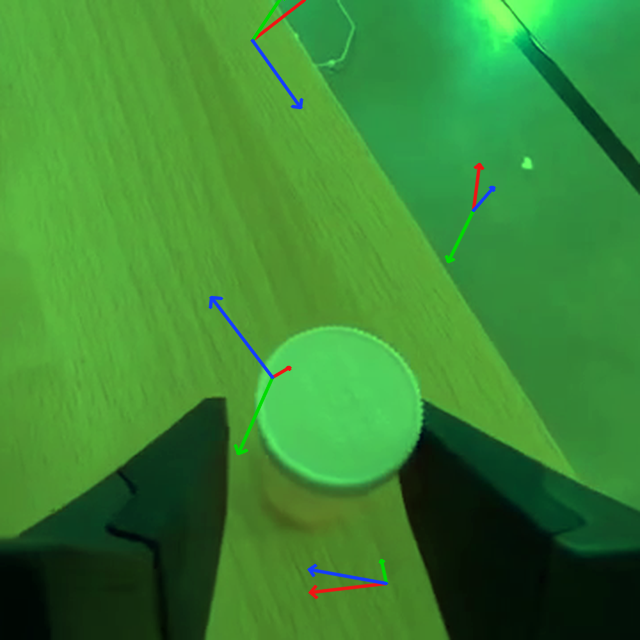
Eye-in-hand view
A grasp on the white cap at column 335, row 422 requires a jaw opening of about 26 mm.
